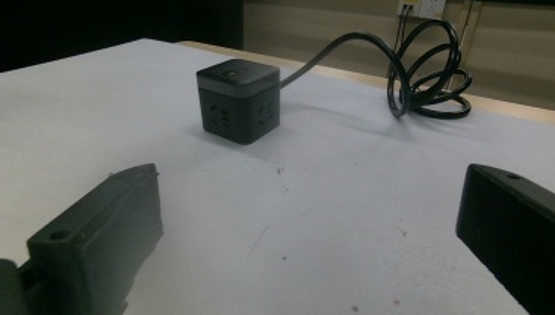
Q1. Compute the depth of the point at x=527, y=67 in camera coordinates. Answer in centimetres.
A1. Around 121.8 centimetres.

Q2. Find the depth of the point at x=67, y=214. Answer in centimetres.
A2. It's about 6.8 centimetres away.

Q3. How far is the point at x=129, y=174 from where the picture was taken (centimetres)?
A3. I'd estimate 8.8 centimetres.

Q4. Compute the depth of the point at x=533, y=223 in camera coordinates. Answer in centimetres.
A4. Roughly 6.5 centimetres from the viewpoint.

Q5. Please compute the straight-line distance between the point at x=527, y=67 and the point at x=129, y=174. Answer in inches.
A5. Looks like 60.3 inches.

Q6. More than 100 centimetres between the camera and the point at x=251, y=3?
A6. Yes.

